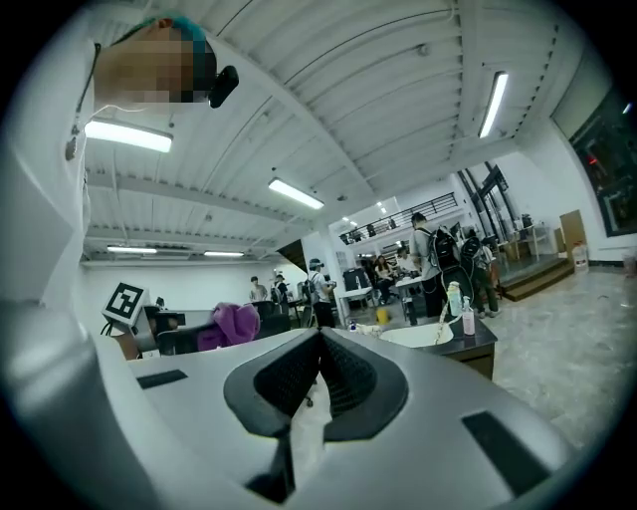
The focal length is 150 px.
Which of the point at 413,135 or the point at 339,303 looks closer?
the point at 413,135

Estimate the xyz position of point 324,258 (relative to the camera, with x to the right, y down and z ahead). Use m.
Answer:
(0.134, 0.112, 4.099)

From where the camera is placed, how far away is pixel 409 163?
2.387 meters

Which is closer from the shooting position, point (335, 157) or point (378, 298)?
point (335, 157)

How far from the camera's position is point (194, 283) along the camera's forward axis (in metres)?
3.416

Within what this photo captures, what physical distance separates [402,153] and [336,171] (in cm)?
119.1

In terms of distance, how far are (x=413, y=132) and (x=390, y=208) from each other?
351.6cm

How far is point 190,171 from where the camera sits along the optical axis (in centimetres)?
145.1

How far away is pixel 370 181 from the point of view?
281.4 centimetres

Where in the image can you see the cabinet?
(476,353)

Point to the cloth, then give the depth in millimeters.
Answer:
(235, 324), 201 millimeters

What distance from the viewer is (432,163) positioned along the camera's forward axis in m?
2.413

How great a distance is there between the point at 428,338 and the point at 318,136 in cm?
209.2

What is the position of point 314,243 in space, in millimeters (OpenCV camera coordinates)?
(-172, -310, 4294)

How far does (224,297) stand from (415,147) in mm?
5638

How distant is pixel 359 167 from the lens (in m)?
2.338

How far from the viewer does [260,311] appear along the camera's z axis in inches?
46.87

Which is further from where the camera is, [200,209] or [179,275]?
[179,275]

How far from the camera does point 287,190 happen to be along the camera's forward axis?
2.042 metres
